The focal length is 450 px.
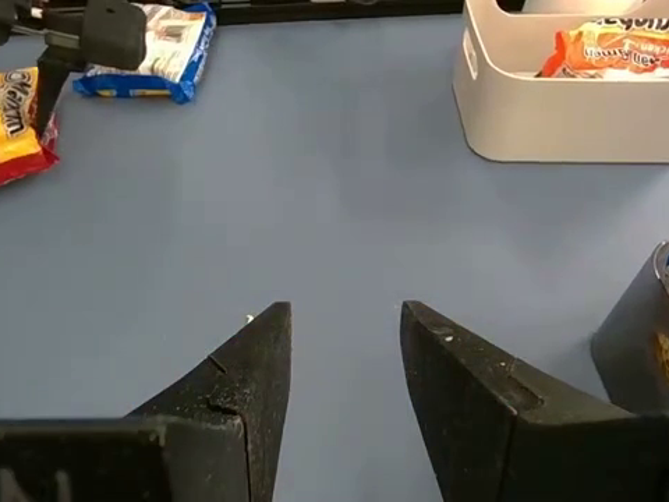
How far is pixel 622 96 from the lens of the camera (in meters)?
0.316

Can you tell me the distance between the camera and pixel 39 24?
0.293m

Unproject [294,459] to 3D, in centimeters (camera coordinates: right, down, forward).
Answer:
(-2.1, 10.9, 23.8)

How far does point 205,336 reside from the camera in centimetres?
27.8

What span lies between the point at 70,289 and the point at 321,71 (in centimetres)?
30.2

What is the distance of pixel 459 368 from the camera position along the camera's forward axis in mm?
77

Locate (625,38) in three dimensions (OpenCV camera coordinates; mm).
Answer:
(191, -140, 308)

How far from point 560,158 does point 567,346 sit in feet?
0.528

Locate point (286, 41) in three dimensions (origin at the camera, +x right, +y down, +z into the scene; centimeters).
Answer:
(-5.2, -22.4, 48.4)

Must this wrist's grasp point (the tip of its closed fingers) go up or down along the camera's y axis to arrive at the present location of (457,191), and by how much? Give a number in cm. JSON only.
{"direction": "up", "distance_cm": 6.4}

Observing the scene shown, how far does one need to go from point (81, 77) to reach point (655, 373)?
18.95 inches

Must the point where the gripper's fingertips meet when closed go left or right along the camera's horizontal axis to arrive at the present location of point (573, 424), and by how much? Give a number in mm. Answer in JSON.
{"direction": "right", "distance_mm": 21}

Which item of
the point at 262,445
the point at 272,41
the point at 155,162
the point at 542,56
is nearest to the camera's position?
the point at 262,445

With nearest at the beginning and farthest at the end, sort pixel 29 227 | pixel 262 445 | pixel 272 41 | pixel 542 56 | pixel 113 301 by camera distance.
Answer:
pixel 262 445 < pixel 113 301 < pixel 29 227 < pixel 542 56 < pixel 272 41

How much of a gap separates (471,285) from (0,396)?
0.293 m

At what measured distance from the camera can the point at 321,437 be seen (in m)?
0.245

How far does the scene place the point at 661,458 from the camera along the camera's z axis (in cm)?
4.0

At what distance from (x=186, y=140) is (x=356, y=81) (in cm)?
17.1

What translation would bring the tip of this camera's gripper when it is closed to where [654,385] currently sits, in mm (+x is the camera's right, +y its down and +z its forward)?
(147, 46, 114)

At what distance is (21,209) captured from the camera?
0.336m

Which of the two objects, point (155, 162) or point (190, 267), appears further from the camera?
point (155, 162)

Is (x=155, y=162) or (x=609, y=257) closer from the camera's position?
(x=609, y=257)

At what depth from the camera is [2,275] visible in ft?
0.986

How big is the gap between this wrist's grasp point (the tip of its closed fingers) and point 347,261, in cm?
20.5

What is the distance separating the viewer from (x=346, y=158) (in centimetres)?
37.4

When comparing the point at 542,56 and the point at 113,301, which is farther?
the point at 542,56

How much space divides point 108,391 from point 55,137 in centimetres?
23.4
